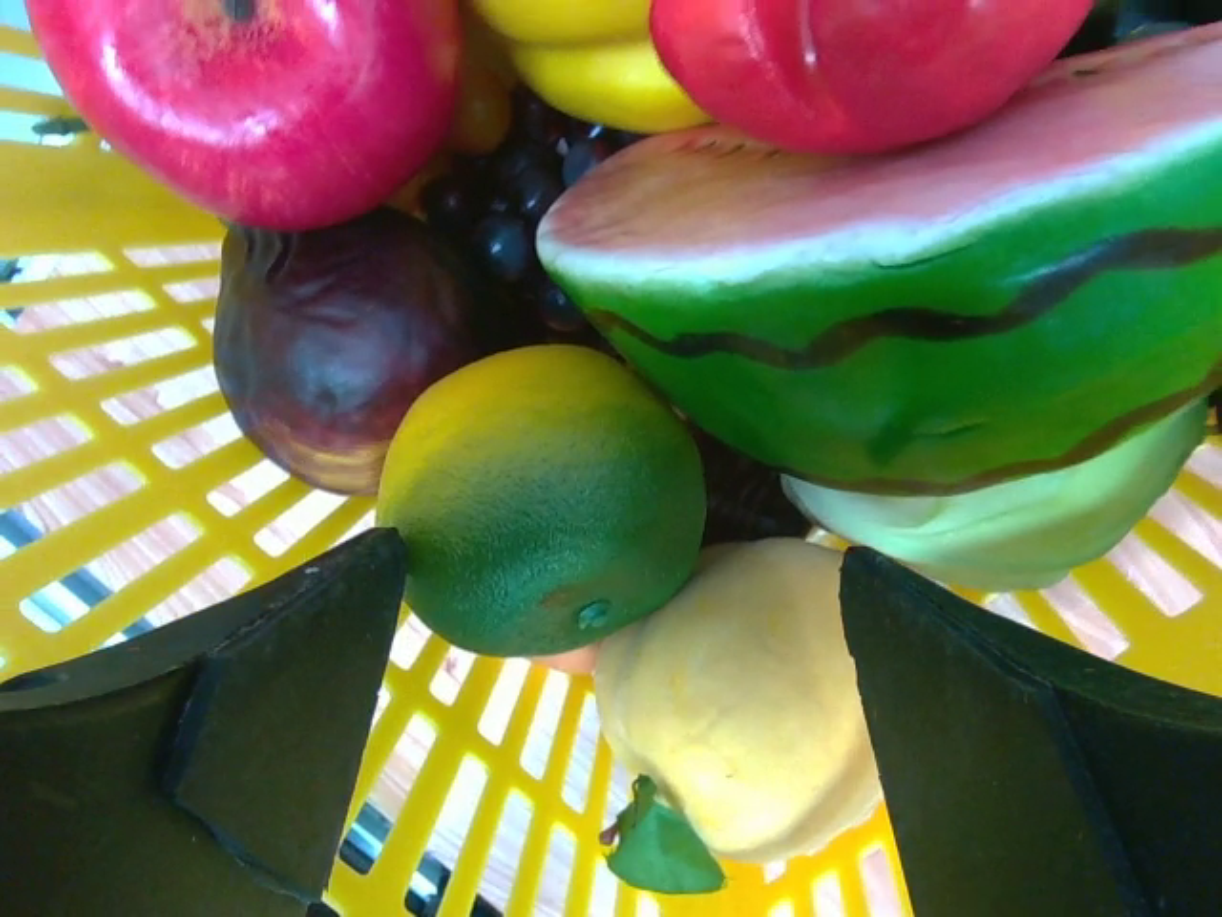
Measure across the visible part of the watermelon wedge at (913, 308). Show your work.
Actual span: about 5.5 cm
Edge pixels: (883, 157), (951, 492)
Span in the image = sqrt((951 - 883)^2 + (492 - 157)^2) = 342 px
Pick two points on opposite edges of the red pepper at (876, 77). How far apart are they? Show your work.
Actual span: about 5.2 cm
Edge pixels: (674, 77), (1032, 77)
Span in the image = 1032 - 674 = 358 px
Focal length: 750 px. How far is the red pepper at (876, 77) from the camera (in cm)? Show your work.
Depth = focal length * actual span / span in the image = 750 * 5.2 / 358 = 10.9 cm
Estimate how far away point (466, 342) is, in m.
0.177
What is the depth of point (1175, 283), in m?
0.092
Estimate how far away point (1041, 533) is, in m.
0.157
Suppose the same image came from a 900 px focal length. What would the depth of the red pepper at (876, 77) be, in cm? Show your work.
Depth = focal length * actual span / span in the image = 900 * 5.2 / 358 = 13.1 cm
